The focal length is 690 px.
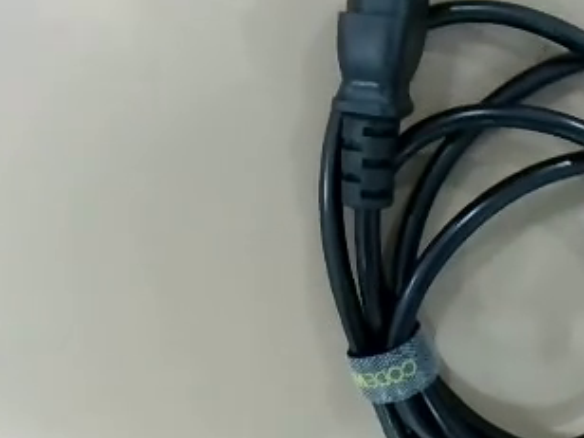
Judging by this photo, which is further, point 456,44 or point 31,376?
point 31,376

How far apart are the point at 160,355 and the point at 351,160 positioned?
0.257 ft

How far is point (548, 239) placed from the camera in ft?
0.575

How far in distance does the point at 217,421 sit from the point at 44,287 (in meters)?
0.063

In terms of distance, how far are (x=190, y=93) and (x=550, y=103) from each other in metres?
0.094

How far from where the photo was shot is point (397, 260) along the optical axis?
6.82 inches

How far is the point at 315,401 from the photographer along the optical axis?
0.188m

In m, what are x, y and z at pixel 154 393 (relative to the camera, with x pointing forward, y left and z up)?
(0.191, 0.040, -0.049)

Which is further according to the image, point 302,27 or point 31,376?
point 31,376

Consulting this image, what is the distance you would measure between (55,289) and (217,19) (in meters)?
0.086

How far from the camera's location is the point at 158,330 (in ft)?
0.617

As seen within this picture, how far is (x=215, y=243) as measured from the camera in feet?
0.600

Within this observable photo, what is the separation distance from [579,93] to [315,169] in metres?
0.072

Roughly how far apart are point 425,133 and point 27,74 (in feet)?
0.356

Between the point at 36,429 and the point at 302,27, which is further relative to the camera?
the point at 36,429

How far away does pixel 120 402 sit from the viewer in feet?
0.632

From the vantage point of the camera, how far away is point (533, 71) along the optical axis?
164mm

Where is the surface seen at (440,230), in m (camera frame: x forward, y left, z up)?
(0.176, -0.039, -0.003)

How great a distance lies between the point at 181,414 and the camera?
0.629 feet

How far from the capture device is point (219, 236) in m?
0.182

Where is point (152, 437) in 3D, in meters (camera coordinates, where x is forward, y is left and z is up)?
(0.193, 0.042, -0.063)
